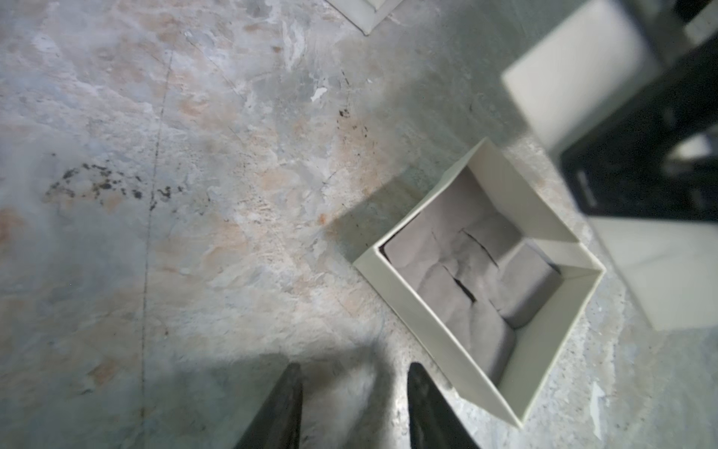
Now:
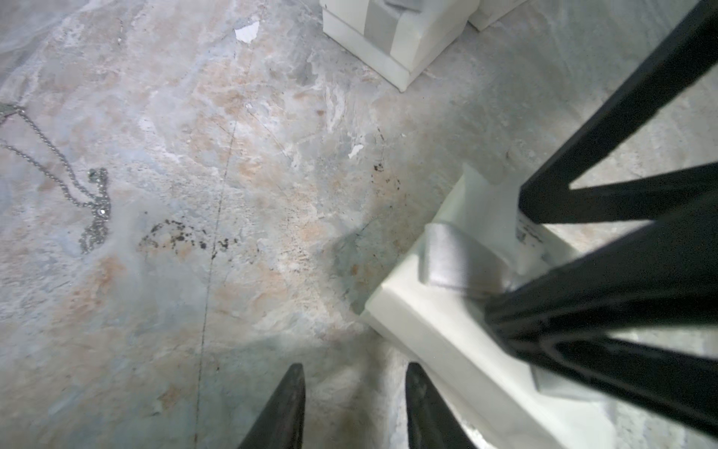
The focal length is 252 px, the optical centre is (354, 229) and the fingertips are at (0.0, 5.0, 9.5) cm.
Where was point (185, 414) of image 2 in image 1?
[127, 387]
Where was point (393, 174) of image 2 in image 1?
[360, 120]
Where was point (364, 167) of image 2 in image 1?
[328, 111]
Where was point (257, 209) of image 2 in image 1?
[205, 153]
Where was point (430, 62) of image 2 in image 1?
[395, 6]
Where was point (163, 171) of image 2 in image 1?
[75, 105]
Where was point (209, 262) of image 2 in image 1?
[147, 213]
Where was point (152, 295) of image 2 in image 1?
[71, 254]
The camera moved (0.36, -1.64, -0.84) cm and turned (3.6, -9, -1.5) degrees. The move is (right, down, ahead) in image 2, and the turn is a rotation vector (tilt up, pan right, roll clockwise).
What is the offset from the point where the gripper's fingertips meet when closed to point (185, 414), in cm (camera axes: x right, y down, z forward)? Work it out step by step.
Match in image 1: (127, 387)
Lens distortion: small, but non-square pixels can throw off triangulation
Estimated depth ~ 10.4 cm
Right of the camera ~ -7.0 cm
Down from the camera ~ 7.2 cm
From the fingertips = (right, down, depth) - fingertips = (-7.0, 7.2, 10.4) - (0.0, 5.0, 9.5) = (-7.0, 2.2, 0.9) cm
Between the fingers? no
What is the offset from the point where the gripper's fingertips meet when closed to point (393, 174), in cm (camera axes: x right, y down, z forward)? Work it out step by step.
Match in image 1: (360, 120)
Lens distortion: small, but non-square pixels can throw off triangulation
Estimated depth ~ 14.7 cm
Right of the camera ~ 2.3 cm
Down from the camera ~ -3.0 cm
From the fingertips = (right, down, depth) - fingertips = (2.3, -3.0, 14.7) - (0.0, 5.0, 9.5) = (2.3, -8.0, 5.2) cm
Between the fingers? no
